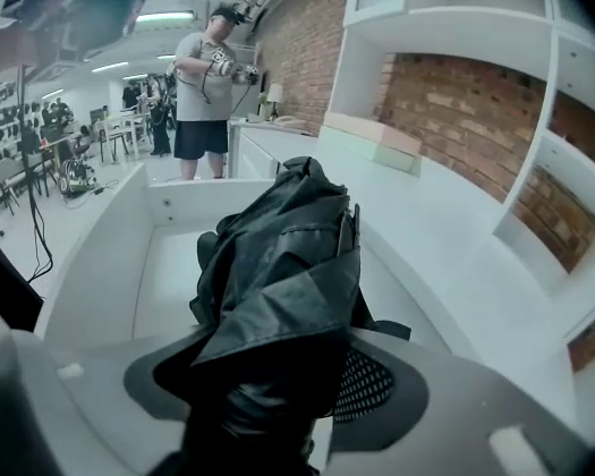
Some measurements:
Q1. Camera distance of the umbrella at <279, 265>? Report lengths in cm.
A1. 8.7 cm.

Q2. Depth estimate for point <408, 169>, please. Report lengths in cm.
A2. 60.6 cm.

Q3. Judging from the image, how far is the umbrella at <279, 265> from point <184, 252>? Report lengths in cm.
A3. 22.3 cm.

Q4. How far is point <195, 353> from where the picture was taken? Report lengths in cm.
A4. 6.3 cm.

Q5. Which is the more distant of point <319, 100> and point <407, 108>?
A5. Point <319, 100>.

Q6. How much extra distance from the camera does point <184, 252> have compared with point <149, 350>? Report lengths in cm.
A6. 18.4 cm.

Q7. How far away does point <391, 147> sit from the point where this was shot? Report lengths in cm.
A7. 50.5 cm.

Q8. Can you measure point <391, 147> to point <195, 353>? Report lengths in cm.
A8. 67.1 cm.

